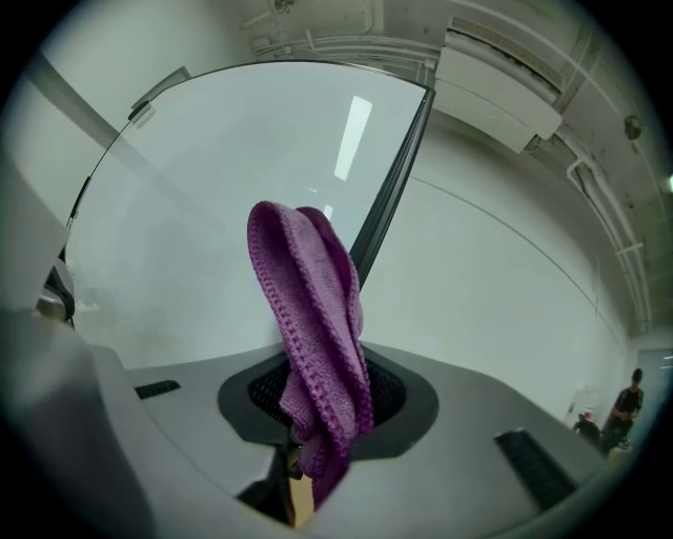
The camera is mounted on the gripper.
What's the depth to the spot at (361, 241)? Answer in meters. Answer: 0.125 meters
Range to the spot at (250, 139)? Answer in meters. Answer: 0.158 meters
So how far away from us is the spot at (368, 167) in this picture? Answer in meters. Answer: 0.141 meters
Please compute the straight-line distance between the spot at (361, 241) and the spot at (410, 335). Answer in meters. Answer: 0.738 meters
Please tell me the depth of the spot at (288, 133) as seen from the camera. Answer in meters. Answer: 0.158 meters
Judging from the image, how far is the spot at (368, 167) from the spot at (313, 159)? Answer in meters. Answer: 0.057 meters
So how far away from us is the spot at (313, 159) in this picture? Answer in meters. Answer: 0.147 meters
